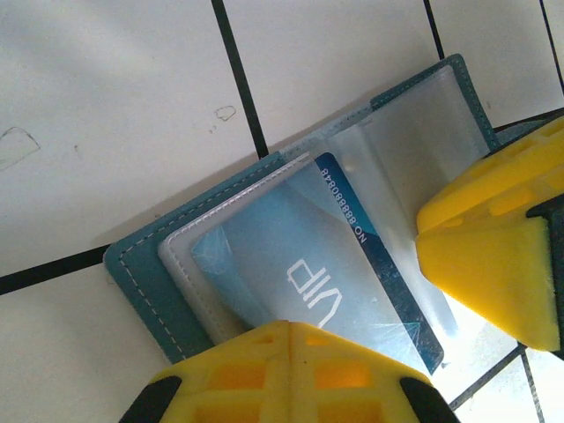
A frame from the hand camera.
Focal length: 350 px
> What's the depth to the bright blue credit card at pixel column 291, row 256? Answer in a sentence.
The depth is 10.2 cm.
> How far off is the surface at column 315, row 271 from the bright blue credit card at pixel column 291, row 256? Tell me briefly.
About 0.9 cm.
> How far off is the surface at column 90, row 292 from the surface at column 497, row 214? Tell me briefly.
Roughly 10.5 cm.
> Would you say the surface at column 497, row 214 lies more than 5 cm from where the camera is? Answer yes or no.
Yes
